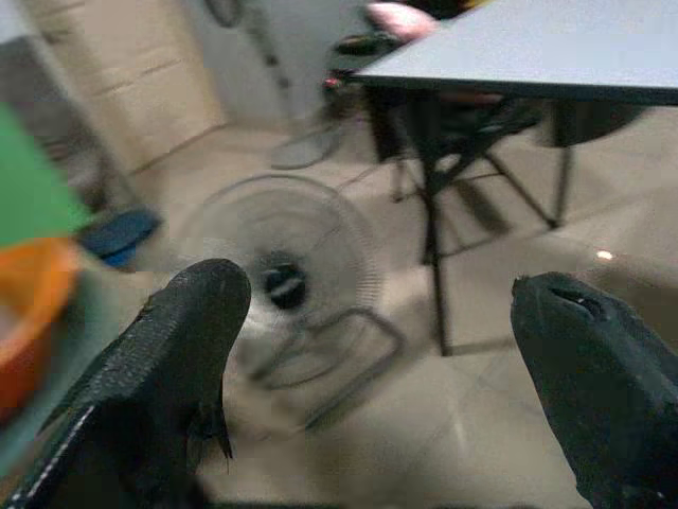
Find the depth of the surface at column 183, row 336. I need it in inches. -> Close to 2.7 in.
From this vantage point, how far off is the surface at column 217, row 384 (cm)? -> That's 8.6 cm.
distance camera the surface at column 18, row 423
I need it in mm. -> Somewhere near 246 mm.
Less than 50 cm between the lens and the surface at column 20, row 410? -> Yes.
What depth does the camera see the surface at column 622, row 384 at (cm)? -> Around 6.5 cm.
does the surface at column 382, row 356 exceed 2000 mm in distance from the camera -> No.
